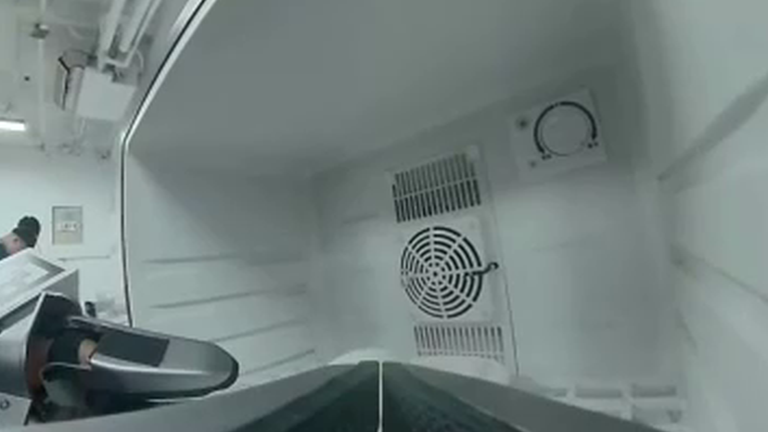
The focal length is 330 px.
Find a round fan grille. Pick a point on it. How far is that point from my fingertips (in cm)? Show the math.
Where the fingertips would meet: at (365, 352), depth ≈ 10.7 cm
Round fan grille: at (450, 274), depth ≈ 27.1 cm
Forward = object depth − fingertip depth = 27.1 − 10.7 = 16.4 cm
Right of the fingertips ≈ 6.2 cm
Down from the fingertips ≈ 1.2 cm
Distance = √(forward² + right² + down²) = √(16.4² + 6.2² + 1.2²) = 17.6 cm
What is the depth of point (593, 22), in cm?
15.2
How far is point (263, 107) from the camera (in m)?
0.23
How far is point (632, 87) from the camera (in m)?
0.17
